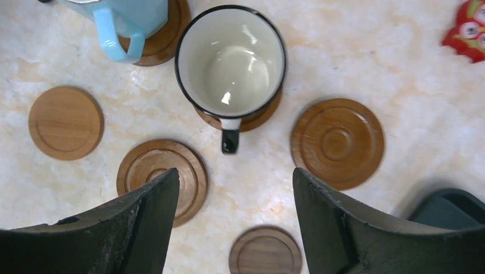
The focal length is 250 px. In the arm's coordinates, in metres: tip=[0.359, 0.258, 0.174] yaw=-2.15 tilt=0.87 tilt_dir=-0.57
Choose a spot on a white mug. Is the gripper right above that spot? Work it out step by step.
White mug: pixel (231, 51)
Spot straight below the gripper: (239, 156)
Offset right in the image ≈ -0.007 m
Offset up in the image ≈ 0.100 m
Image right, in the arm's axes = (cos(yaw), sin(yaw)) = (cos(-2.15), sin(-2.15)) = (-0.547, -0.837)
Image up, in the arm's axes = (-sin(yaw), cos(yaw)) = (0.837, -0.547)
Move = offset right * image right + offset up * image up = -0.007 * (-0.547, -0.837) + 0.100 * (0.837, -0.547) = (0.088, -0.049) m
Target = tip + move = (0.359, 0.258) + (0.088, -0.049) = (0.447, 0.209) m
Distance to move = sqrt(0.088^2 + (-0.049)^2) = 0.101 m
Lined up (within 0.02 m)? 0.101 >= 0.02, so no
